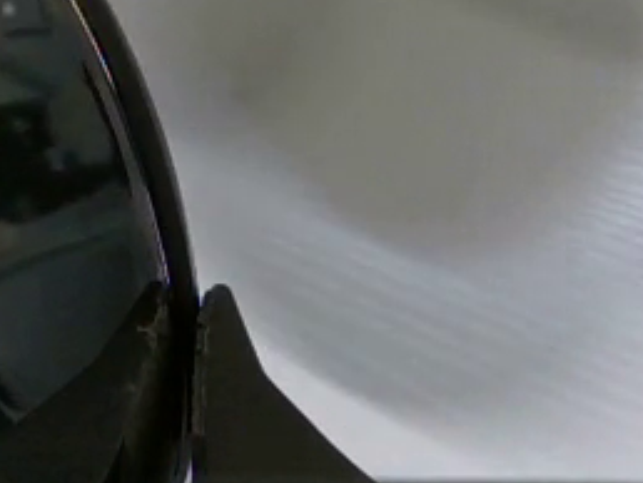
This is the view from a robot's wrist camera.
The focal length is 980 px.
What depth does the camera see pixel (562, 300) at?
approximately 200 mm
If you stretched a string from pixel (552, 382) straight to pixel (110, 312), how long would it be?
approximately 94 mm
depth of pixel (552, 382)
approximately 210 mm
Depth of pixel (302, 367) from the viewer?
approximately 260 mm
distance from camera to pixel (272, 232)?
approximately 246 mm
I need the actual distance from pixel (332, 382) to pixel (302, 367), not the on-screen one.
approximately 10 mm
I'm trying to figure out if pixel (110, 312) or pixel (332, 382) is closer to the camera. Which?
pixel (110, 312)
